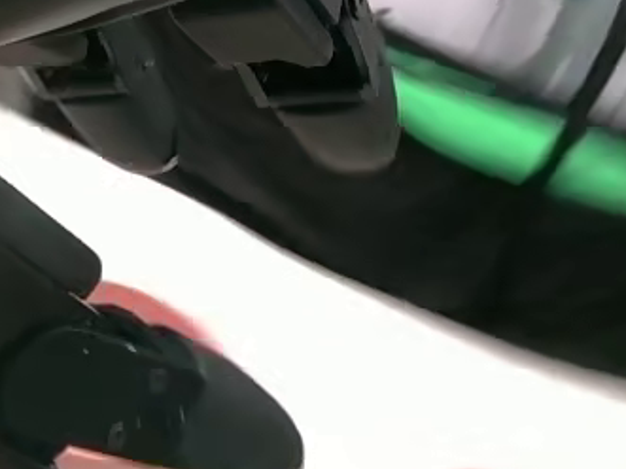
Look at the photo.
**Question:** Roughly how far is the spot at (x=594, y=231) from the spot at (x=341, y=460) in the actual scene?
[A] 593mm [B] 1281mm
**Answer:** A

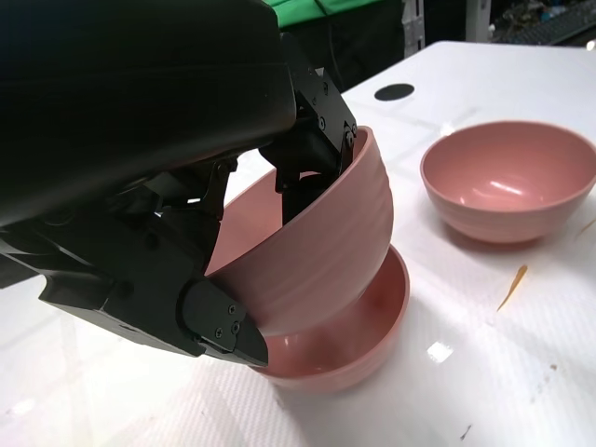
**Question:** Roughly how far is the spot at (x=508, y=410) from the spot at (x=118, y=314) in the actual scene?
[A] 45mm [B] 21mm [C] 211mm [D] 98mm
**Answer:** C

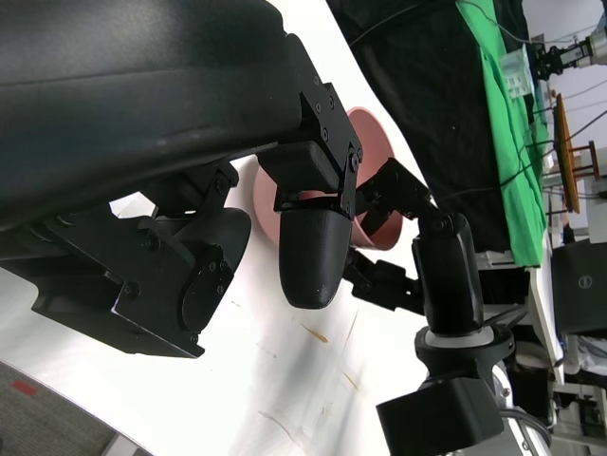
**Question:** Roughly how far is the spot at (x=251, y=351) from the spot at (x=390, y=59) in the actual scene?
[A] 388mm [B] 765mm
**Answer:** B

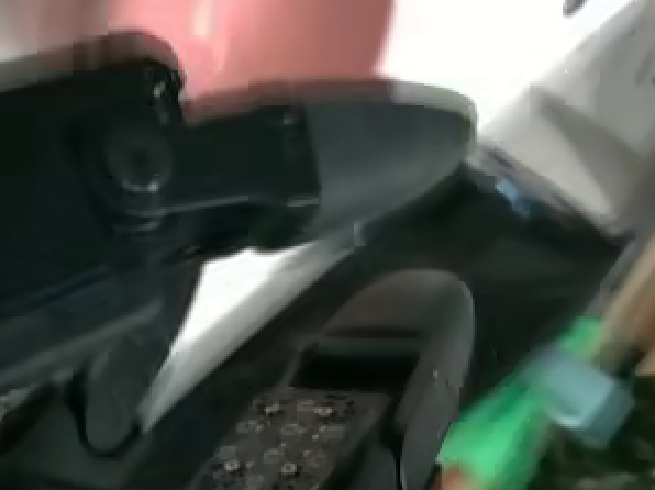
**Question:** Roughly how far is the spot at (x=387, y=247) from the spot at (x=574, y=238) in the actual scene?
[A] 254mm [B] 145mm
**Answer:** A

